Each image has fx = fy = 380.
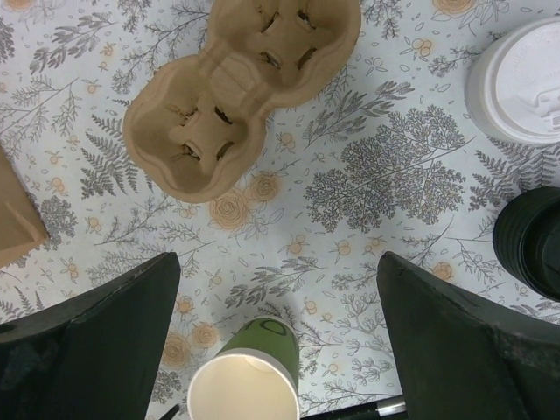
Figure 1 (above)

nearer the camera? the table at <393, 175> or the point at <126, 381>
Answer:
point at <126, 381>
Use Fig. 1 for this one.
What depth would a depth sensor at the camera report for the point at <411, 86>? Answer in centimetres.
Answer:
33.9
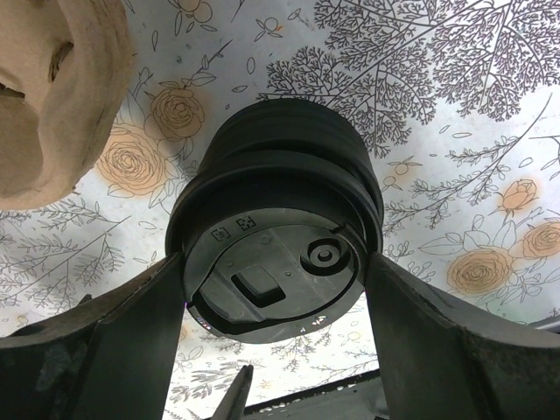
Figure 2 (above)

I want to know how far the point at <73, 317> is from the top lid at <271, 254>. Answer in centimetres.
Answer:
6.7
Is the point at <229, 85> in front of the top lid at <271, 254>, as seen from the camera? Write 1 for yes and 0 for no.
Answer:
0
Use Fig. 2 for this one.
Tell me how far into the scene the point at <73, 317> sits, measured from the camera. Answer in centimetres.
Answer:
8.5
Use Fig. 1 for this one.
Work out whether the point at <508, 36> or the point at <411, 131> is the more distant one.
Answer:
point at <411, 131>
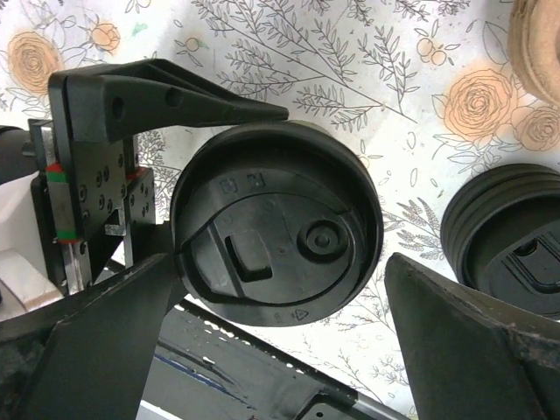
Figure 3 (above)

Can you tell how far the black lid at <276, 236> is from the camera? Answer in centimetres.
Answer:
14.1
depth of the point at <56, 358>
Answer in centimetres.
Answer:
7.4
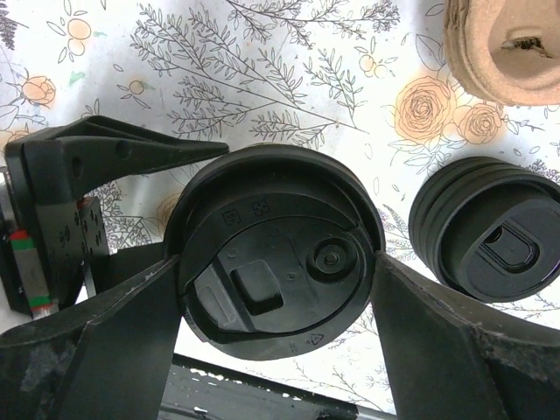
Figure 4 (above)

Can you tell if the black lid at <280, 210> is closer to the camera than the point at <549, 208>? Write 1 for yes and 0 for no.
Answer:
1
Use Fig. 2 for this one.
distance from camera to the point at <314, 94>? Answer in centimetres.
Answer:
18.3
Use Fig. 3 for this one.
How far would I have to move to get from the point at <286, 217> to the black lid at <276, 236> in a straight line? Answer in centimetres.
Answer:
0.9
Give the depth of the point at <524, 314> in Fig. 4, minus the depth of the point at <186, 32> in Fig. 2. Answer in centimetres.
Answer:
13.1
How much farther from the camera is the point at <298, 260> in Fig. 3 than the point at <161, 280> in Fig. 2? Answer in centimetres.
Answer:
3.0
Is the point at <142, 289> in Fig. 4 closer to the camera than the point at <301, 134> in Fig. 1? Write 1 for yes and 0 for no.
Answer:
1
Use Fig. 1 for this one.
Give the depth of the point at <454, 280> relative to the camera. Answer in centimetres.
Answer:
35.3
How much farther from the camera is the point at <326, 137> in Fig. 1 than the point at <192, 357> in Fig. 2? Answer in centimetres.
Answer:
5.5
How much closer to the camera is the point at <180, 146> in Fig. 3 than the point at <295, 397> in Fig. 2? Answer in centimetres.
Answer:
6.2
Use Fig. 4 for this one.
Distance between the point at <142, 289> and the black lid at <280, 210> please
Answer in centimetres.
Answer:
4.9
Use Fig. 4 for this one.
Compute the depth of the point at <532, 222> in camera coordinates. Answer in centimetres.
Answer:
21.4
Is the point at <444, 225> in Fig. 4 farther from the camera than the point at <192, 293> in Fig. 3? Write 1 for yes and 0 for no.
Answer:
1
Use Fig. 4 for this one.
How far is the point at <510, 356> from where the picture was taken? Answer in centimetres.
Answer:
5.8
